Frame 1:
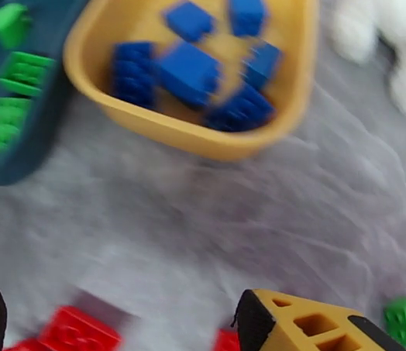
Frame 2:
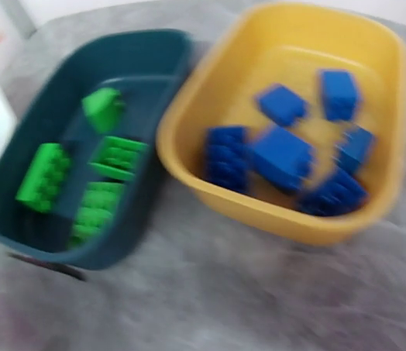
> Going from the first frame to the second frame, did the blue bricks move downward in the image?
yes
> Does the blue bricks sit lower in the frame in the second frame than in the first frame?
yes
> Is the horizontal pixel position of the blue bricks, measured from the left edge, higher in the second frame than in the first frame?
yes
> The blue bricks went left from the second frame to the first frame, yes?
yes
